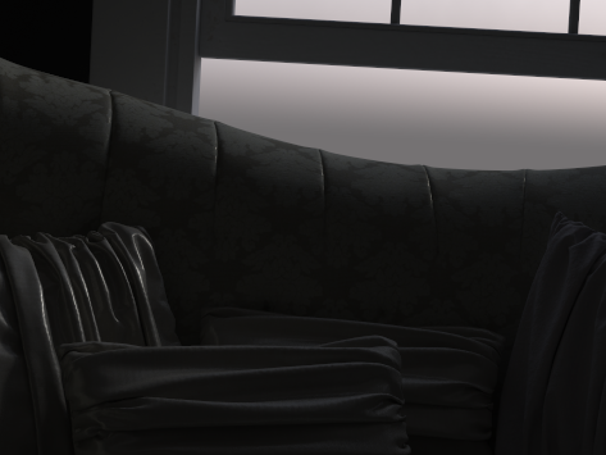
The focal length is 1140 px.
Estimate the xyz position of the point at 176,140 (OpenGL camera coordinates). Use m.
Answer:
(-0.24, 0.17, -2.17)

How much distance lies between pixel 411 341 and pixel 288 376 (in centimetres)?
34

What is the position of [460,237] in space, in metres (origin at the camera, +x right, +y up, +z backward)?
(0.29, -0.02, -2.11)

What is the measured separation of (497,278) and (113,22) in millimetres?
1141

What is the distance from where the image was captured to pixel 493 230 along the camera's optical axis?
2.12 meters

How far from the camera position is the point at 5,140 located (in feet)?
6.77

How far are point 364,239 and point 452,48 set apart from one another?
77 cm

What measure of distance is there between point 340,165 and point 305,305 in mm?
308

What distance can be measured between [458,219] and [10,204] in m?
0.82

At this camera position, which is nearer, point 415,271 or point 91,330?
point 91,330

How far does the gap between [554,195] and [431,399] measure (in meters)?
0.52

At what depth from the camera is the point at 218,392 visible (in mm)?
1667

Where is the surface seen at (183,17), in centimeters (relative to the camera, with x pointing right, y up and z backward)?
(-28, 49, -267)

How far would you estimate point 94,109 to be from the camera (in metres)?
2.16

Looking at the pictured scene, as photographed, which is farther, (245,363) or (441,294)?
(441,294)

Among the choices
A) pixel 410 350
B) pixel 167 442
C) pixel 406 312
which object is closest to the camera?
pixel 167 442

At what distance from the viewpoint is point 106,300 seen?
73.7 inches

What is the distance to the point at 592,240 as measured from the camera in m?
1.93

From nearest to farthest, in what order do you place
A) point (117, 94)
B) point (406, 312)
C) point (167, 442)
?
1. point (167, 442)
2. point (406, 312)
3. point (117, 94)

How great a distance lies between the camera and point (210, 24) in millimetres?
2721

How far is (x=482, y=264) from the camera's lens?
2.09m

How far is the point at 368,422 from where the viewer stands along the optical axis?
1.71 m
